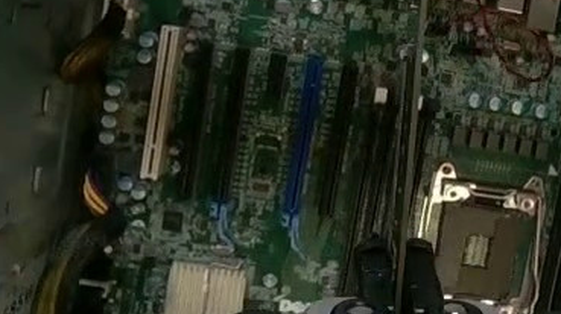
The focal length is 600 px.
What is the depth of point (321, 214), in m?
0.35
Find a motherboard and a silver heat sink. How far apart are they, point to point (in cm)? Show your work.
Motherboard: at (256, 26), depth ≈ 34.4 cm
Silver heat sink: at (206, 293), depth ≈ 34.7 cm
Gap across the image ≈ 15.8 cm
Depth gap = 34.7 - 34.4 = 0.3 cm
Total distance = √(gap across the image² + depth gap²) = √(15.8² + 0.3²) = 15.8 cm
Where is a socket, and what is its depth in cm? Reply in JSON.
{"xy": [481, 246], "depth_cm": 36.6}
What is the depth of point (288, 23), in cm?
34.5
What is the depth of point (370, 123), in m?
0.35
